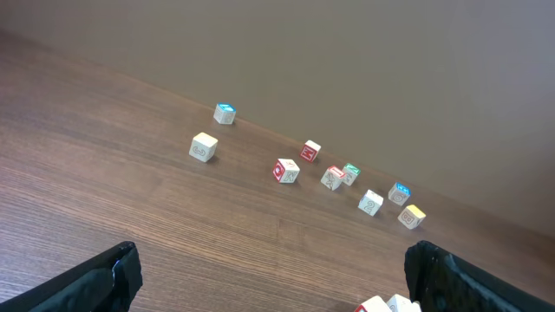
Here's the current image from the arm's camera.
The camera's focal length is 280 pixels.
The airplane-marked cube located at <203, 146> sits 34.9 cm from the gripper's fingertips.
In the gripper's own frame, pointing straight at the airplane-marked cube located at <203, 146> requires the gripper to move down.
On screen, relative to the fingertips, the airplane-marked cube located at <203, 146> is higher.
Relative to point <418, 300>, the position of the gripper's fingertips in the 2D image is higher.
